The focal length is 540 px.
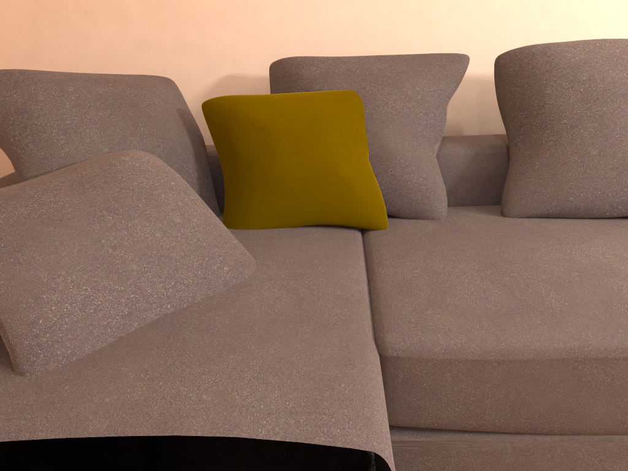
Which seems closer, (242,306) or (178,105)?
(242,306)

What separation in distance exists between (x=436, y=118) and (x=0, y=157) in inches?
79.2

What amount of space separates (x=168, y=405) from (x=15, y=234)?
0.53 m

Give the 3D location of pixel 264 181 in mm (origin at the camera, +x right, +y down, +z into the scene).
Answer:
(-160, -176, 1764)

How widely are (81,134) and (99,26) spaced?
945 millimetres

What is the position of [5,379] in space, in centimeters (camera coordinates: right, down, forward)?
(-58, 27, 103)

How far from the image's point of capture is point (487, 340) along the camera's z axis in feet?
3.80

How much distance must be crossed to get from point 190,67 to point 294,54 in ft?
1.51

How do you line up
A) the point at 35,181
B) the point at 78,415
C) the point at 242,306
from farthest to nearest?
the point at 35,181
the point at 242,306
the point at 78,415

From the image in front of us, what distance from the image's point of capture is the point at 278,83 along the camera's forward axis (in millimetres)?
2111

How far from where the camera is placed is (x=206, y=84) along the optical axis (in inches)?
94.6

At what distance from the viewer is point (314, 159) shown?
1.76 metres

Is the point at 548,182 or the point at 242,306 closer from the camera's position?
the point at 242,306

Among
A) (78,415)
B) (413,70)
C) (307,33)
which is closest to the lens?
(78,415)

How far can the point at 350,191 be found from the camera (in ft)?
5.83

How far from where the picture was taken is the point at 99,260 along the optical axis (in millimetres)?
1180

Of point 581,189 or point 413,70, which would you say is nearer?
point 581,189

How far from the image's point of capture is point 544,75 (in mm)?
1808

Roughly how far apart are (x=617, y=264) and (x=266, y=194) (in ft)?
3.36

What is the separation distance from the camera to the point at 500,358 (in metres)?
1.15

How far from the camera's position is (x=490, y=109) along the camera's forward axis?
2387mm

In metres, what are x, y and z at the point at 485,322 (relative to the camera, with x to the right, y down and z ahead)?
(0.38, 0.19, 1.20)

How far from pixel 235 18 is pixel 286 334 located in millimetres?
1625
